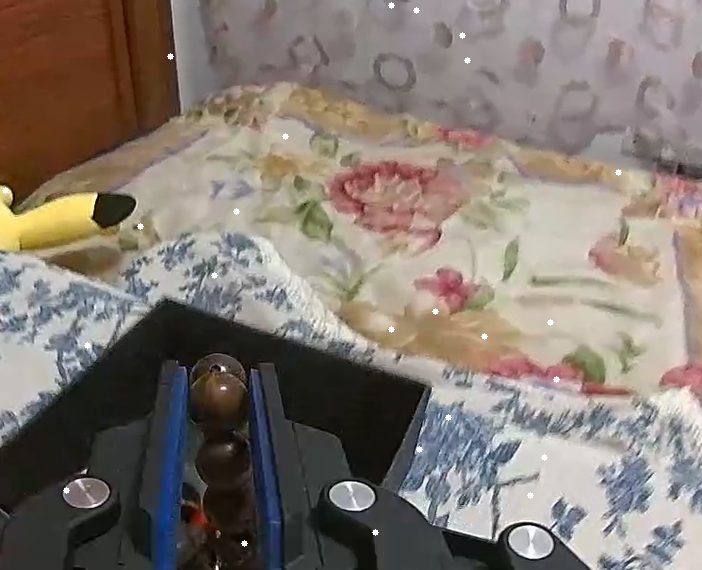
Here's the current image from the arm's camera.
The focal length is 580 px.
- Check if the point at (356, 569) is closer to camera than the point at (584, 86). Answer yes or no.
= yes
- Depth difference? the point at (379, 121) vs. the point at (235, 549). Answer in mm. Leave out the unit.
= 1198
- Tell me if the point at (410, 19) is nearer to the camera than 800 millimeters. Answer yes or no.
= no
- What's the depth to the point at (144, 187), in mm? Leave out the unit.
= 961
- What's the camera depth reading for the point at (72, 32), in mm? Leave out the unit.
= 1022
